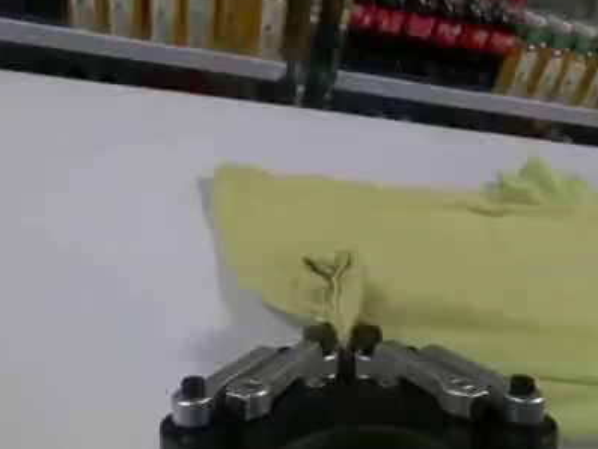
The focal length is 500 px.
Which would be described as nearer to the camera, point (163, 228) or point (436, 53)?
point (163, 228)

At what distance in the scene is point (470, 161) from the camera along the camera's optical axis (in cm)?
54.6

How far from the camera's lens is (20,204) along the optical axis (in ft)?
1.03

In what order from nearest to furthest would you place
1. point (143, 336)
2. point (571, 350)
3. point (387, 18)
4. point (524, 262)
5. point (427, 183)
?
1. point (143, 336)
2. point (571, 350)
3. point (524, 262)
4. point (427, 183)
5. point (387, 18)

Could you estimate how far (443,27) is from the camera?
108.4 cm

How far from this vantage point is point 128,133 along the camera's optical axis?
437 millimetres

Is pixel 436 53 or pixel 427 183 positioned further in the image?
pixel 436 53

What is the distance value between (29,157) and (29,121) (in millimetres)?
68

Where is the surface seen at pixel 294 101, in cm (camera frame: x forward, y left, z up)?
(99.9, 0.8, 24.9)

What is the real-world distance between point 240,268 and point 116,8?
84.1 centimetres

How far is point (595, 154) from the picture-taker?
674 millimetres

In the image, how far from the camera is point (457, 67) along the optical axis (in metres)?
1.15

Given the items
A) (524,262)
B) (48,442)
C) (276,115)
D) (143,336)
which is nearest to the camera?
(48,442)

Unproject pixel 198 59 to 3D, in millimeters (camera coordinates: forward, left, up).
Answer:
(988, 202, 332)

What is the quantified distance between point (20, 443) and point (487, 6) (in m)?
1.19

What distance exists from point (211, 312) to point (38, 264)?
3.85 inches

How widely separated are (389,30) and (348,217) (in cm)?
81.7

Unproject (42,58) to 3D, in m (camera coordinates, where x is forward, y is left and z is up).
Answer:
(1.148, 0.596, 0.388)

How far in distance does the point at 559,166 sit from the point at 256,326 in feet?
1.61

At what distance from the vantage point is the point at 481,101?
1165mm

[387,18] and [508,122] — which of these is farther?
[508,122]

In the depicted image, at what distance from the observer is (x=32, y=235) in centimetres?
29.0

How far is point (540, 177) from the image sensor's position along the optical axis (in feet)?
1.68
